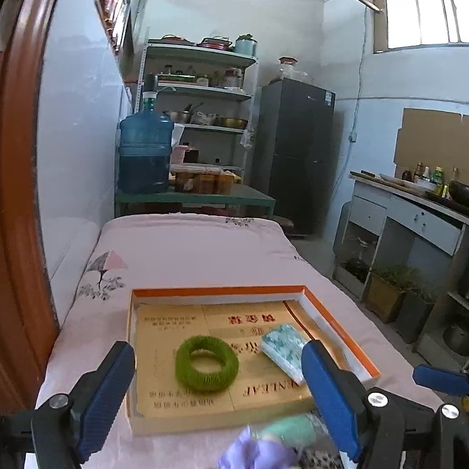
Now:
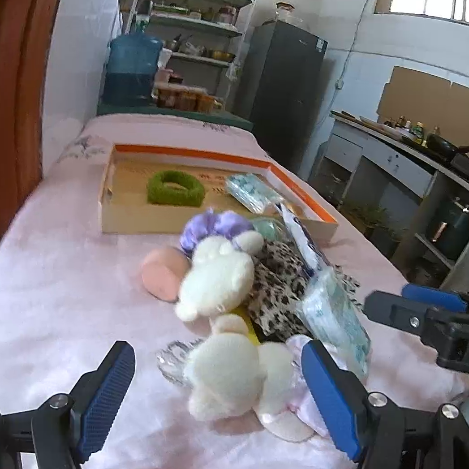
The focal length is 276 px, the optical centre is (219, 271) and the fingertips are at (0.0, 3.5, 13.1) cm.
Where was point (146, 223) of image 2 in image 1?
[179, 427]
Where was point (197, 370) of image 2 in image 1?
out of view
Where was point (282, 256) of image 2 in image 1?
out of view
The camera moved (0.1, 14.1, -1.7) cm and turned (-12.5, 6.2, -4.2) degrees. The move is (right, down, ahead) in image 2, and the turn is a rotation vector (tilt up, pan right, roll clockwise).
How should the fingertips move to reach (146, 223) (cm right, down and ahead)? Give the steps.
Match in image 1: (179, 427)
Lens distortion: too large to triangulate
Depth ~ 26.9 cm
Right of the camera ~ -7.4 cm
Down from the camera ~ -4.8 cm
From the fingertips = (right, down, depth) - fingertips = (-7.4, -4.8, 26.9) - (0.0, 3.5, 13.1) = (-7.4, -8.3, 13.8) cm
Would the fingertips close on that exact spot? no
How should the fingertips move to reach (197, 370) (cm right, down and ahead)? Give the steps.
Match in image 1: out of view, so can't triangulate
Depth ~ 12.8 cm
Right of the camera ~ -1.1 cm
Down from the camera ~ 4.8 cm
From the fingertips = (right, down, depth) - fingertips = (-1.1, 4.8, 12.8) - (0.0, 3.5, 13.1) = (-1.1, 1.3, -0.3) cm
Would the fingertips close on that exact spot? maybe
